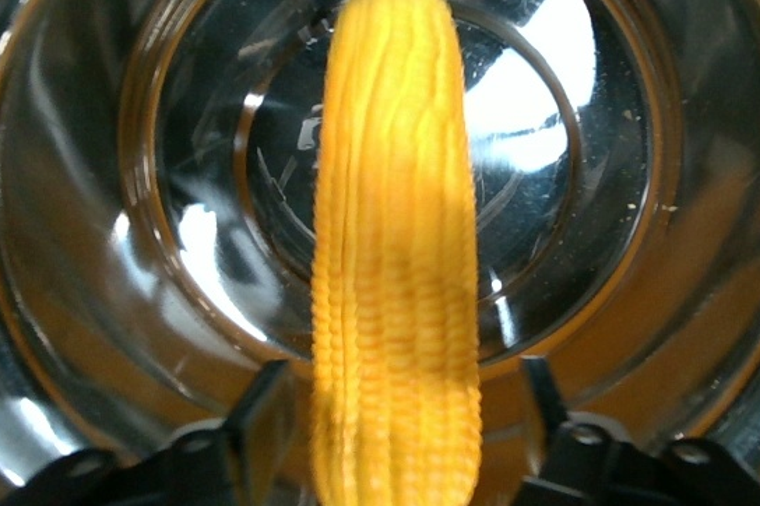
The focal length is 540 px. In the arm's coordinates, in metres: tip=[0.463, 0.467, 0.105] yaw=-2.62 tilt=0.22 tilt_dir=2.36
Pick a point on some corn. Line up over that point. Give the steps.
Corn: at (394, 446)
Going straight down, the gripper lands at: (407, 374)
Gap right in the image ~ -0.005 m
Gap up in the image ~ -0.018 m
Image right, in the arm's axes = (cos(yaw), sin(yaw)) = (cos(-2.62), sin(-2.62)) = (-0.867, -0.498)
Image up, in the arm's axes = (-sin(yaw), cos(yaw)) = (0.498, -0.867)
Move = gap right * image right + gap up * image up = -0.005 * (-0.867, -0.498) + (-0.018) * (0.498, -0.867) = (-0.005, 0.018) m
Goal = tip + move = (0.463, 0.467) + (-0.005, 0.018) = (0.458, 0.485) m
Length of the move = sqrt((-0.005)**2 + 0.018**2) = 0.019 m
Already lined up (within 0.02 m)? 0.019 < 0.02, so yes
